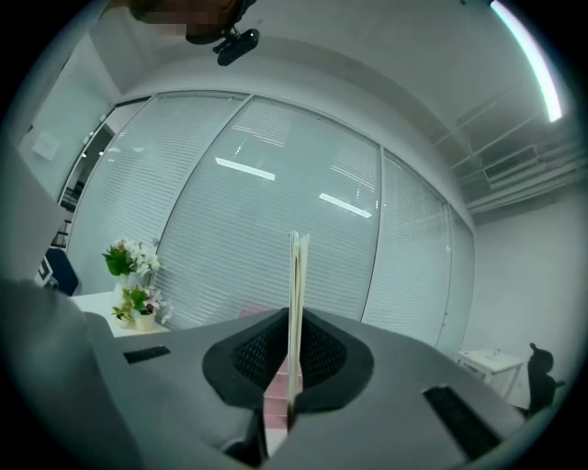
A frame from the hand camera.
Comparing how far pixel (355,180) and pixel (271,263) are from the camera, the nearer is pixel (271,263).
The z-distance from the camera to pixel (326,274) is 26.0 inches.
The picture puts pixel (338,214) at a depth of 29.4 inches.
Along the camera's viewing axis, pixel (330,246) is 27.3 inches out.
